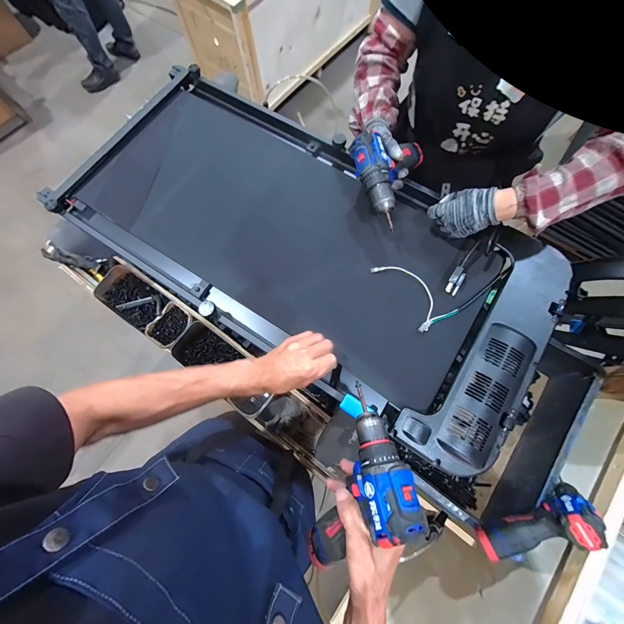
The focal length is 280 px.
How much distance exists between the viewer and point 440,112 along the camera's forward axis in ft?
1.847

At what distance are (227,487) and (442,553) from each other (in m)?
0.792

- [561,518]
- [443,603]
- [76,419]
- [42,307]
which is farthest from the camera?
[42,307]

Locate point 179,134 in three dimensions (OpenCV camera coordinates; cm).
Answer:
(-32.6, -43.7, 68.0)

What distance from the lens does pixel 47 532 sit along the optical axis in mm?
189

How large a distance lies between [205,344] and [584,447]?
38.59 inches

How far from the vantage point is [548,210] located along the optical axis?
0.462m

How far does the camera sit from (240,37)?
1.341 m

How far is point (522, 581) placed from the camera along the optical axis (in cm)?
56.9

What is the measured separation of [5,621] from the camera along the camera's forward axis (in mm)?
147

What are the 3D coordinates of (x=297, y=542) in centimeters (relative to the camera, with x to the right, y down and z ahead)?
(-2.3, 35.8, 42.8)

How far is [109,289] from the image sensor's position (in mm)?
874

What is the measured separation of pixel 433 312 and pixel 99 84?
8.542ft

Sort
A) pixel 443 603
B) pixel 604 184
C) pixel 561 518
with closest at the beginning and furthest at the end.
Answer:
pixel 604 184 → pixel 561 518 → pixel 443 603

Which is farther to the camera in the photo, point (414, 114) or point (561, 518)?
point (414, 114)

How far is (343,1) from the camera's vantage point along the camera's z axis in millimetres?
1737

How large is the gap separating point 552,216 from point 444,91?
0.312m

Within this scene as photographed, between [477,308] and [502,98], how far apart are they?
372 millimetres

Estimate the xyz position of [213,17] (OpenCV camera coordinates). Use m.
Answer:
(-0.510, -1.526, 1.429)

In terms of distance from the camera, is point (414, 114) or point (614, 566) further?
point (614, 566)

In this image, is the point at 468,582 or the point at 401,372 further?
the point at 468,582

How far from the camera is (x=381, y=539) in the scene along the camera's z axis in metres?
0.292

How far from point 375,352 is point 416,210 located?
326 millimetres
